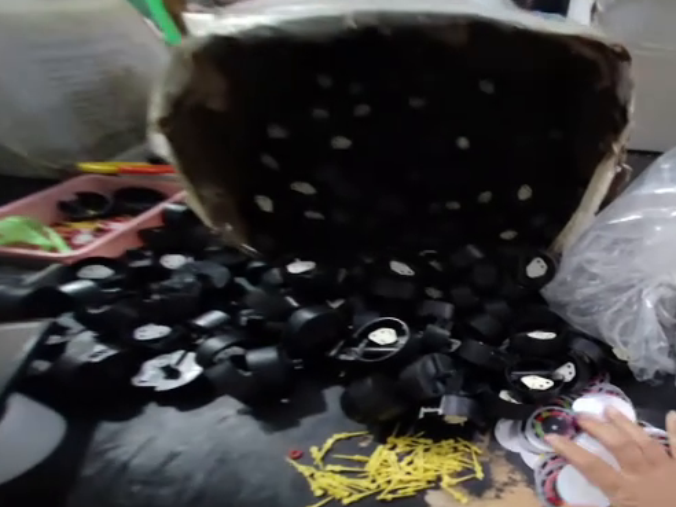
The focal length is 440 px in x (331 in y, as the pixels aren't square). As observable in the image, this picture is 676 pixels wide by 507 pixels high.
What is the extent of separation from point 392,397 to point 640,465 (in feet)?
0.65

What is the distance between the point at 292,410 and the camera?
1.310ft

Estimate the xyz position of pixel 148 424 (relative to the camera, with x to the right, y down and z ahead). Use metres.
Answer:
(-0.139, 0.185, 0.422)

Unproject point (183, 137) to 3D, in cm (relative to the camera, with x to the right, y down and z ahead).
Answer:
(-11.2, -12.6, 47.5)

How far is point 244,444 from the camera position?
38.1 centimetres

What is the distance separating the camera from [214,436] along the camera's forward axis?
394 mm

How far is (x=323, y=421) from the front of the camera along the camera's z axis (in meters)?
0.38

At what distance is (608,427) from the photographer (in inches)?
10.96

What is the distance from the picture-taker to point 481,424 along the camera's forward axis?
33.0 centimetres

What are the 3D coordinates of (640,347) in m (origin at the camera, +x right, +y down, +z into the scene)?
(0.240, 0.103, 0.304)

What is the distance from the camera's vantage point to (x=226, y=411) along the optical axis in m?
0.41

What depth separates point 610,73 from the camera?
0.33 meters

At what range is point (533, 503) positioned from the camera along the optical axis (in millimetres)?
266
